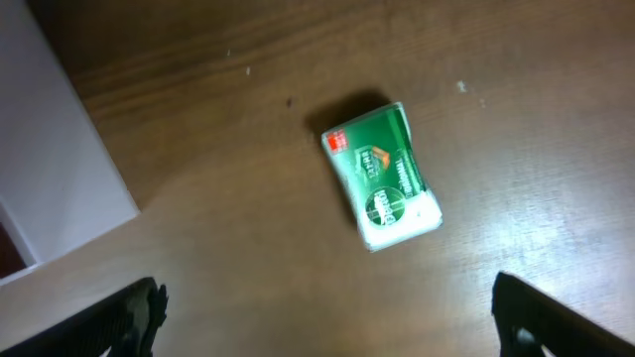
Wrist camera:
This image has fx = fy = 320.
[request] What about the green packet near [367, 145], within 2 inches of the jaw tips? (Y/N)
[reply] N
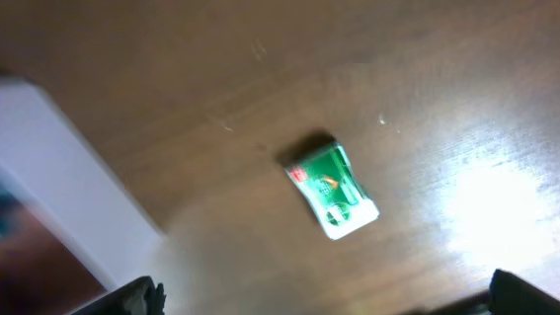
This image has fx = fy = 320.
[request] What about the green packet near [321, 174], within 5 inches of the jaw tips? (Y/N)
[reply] N
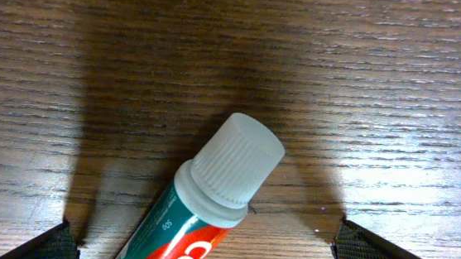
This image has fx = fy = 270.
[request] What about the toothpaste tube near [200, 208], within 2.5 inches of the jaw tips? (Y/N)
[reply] Y
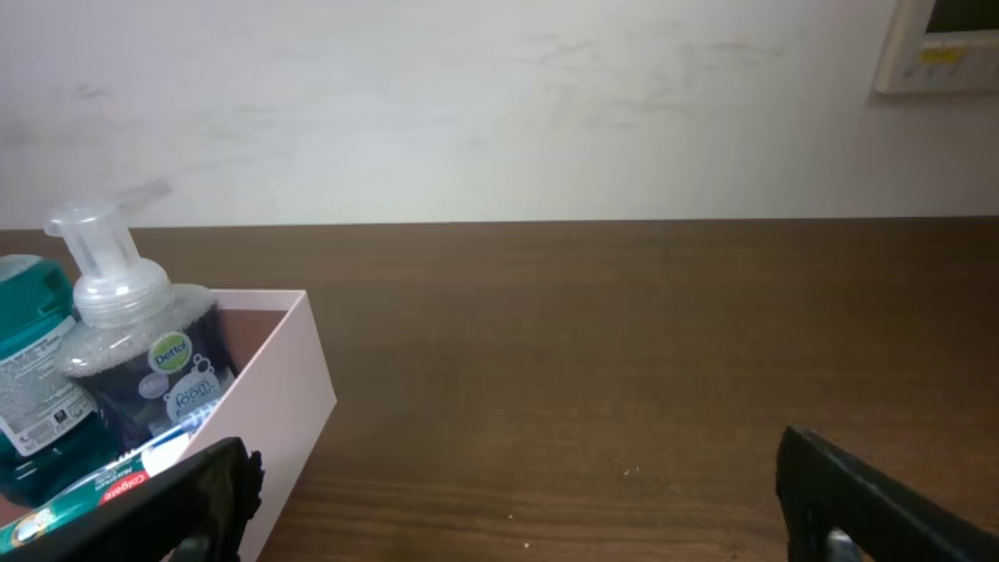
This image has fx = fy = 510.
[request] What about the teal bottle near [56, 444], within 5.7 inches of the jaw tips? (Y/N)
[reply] N
